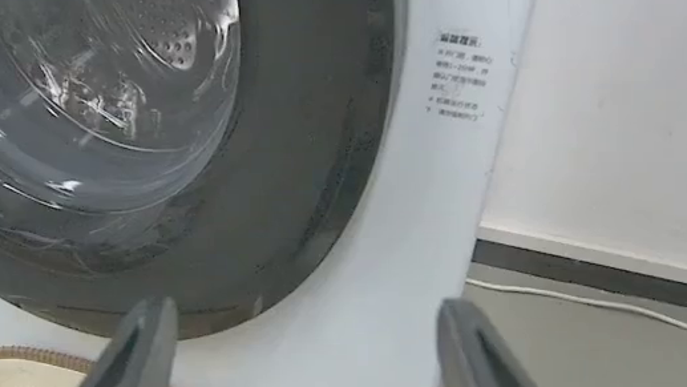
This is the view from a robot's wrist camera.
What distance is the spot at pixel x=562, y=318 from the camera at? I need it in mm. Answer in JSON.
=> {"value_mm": 971}
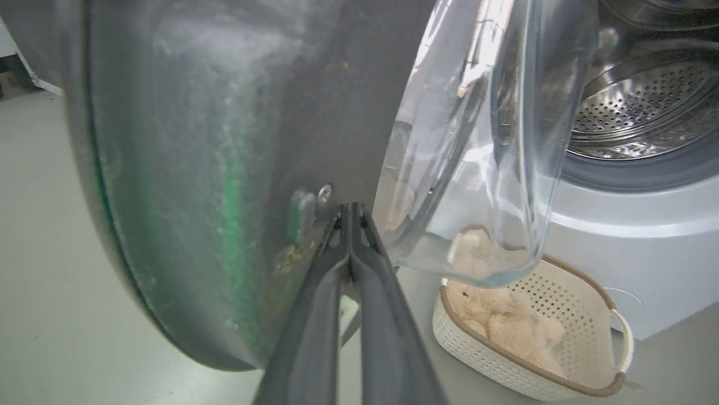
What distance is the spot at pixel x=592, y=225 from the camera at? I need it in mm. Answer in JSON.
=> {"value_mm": 473}
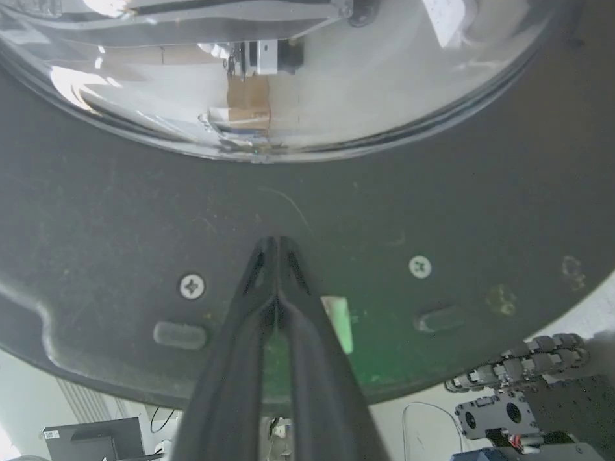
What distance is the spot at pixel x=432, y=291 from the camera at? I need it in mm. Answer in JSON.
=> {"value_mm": 140}
